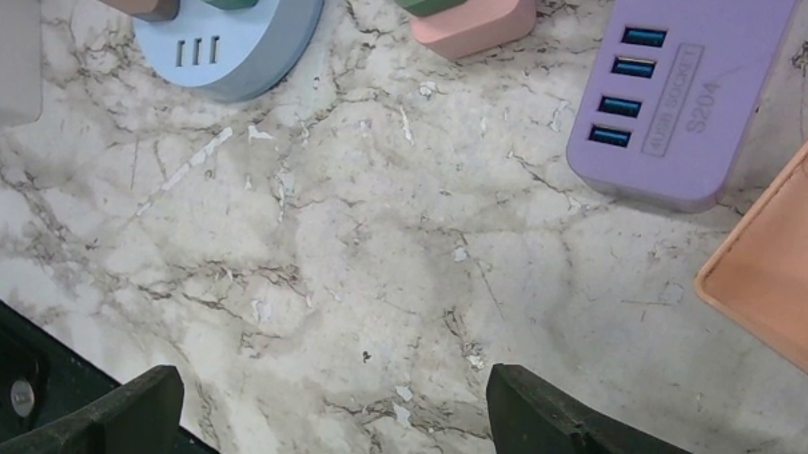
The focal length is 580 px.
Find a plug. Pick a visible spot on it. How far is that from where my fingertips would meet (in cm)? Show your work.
Where the fingertips would meet: pixel (335, 377), depth ≈ 14.9 cm
Plug: pixel (693, 38), depth ≈ 17.3 cm
Forward = object depth − fingertip depth = 17.3 − 14.9 = 2.4 cm
Right of the fingertips ≈ 10.7 cm
Down from the fingertips ≈ -9.9 cm
Total distance = √(forward² + right² + down²) = √(2.4² + 10.7² + (-9.9)²) = 14.8 cm
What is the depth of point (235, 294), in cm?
31.7
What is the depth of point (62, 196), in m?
0.397
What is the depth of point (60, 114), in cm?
39.4
